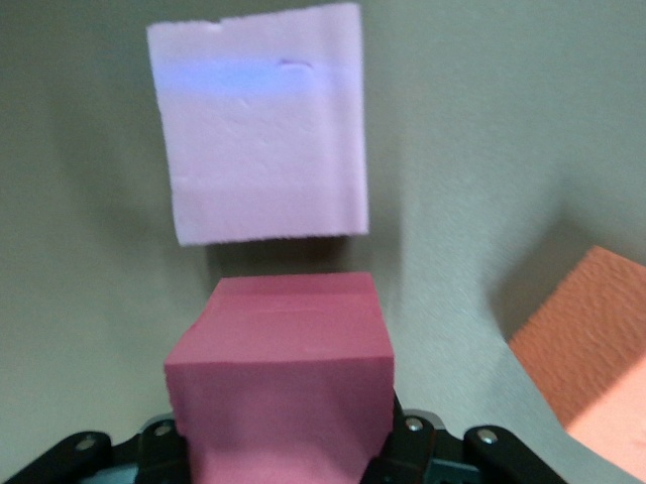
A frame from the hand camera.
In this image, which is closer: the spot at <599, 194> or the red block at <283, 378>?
The red block at <283, 378>.
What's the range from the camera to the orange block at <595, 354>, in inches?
Around 5 inches.
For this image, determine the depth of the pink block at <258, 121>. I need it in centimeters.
Around 11 centimeters.
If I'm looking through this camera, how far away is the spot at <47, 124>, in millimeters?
Around 177 millimeters.
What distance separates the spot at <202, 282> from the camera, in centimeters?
Around 19 centimeters.
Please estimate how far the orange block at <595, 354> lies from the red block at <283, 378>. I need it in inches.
Around 4 inches.
